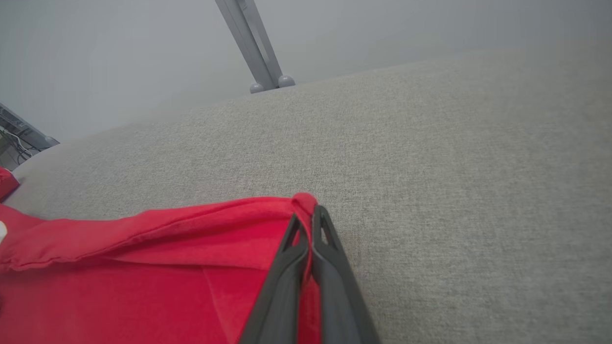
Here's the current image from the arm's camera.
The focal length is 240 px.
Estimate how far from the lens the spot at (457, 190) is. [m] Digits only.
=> 0.147
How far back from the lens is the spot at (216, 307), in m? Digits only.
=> 0.131
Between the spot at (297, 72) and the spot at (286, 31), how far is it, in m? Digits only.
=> 0.089
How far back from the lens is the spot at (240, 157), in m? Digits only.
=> 0.226
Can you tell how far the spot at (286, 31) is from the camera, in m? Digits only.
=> 0.524
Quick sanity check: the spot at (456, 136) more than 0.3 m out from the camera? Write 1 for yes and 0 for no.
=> 0
